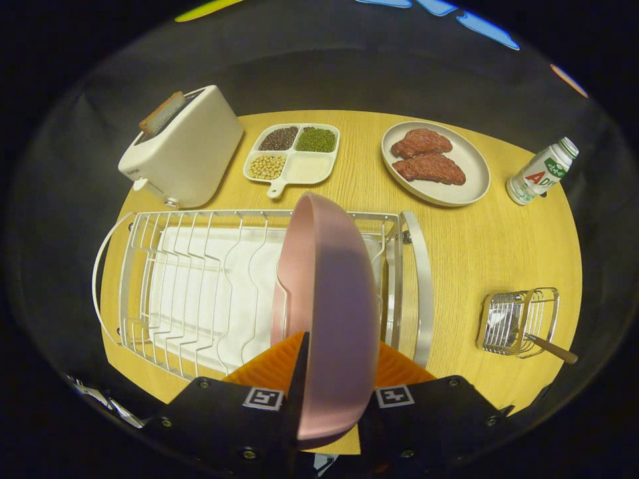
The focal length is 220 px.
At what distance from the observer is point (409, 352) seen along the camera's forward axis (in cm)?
22.6

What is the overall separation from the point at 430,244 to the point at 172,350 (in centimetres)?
44.2

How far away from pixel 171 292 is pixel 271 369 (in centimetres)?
29.3

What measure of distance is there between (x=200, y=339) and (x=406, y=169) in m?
0.43

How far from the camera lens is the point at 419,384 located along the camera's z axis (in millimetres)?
62

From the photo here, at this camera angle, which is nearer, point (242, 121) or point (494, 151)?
point (494, 151)

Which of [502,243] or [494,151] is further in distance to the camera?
[494,151]

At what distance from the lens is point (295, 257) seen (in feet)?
0.69

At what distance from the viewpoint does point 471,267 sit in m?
0.25

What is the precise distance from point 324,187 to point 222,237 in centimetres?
17.6

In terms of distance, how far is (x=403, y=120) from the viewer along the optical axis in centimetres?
37.7

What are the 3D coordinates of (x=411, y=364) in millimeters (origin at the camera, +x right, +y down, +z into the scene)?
(45, 71, 85)

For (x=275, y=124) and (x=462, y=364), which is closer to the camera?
(x=462, y=364)

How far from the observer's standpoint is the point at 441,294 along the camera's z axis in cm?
24.8

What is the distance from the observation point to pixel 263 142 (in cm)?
36.9

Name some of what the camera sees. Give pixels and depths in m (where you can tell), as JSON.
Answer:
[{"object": "table", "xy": [483, 246], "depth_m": 0.260}, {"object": "wire basket", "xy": [516, 323]}, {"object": "dish rack", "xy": [178, 279], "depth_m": 0.290}, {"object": "pink plate", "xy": [327, 292]}, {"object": "toaster", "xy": [184, 150], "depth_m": 0.242}, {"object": "spoon", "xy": [554, 348]}]

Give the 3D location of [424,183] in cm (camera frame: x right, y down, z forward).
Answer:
(16.1, -10.2, 30.1)

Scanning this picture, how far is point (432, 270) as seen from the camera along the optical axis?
261 mm
